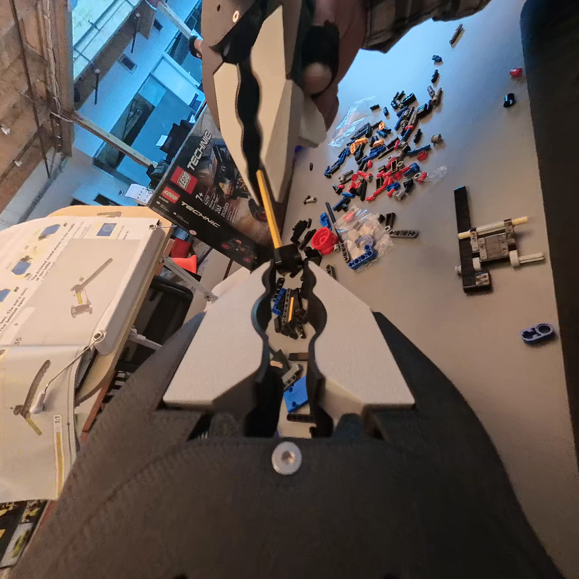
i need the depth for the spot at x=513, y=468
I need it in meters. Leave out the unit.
0.133

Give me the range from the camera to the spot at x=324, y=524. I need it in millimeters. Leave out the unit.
41

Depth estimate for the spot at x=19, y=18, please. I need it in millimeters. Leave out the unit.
3610

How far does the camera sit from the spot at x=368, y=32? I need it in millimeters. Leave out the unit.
205

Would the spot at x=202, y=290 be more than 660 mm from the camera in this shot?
No

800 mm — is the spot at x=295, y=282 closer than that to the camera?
Yes

